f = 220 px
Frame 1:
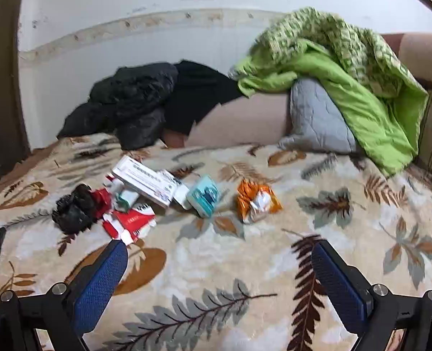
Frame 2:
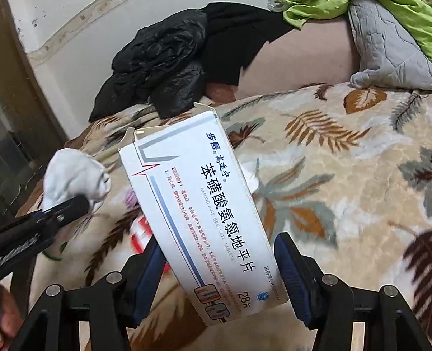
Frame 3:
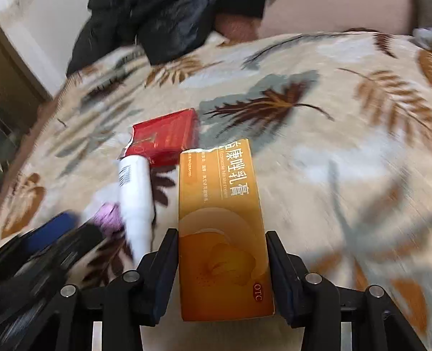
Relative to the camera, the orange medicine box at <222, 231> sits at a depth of eleven centimetres.
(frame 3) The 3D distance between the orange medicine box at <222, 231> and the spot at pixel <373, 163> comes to thirteen centimetres.
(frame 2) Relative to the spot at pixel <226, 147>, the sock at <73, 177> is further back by six centimetres.
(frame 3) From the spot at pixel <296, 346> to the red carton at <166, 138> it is twenty centimetres.
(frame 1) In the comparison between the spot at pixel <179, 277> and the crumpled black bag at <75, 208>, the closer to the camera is the spot at pixel <179, 277>.
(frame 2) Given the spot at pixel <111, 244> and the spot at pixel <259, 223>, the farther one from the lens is the spot at pixel <111, 244>.
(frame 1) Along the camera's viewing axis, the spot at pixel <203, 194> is thirty-eight centimetres out.
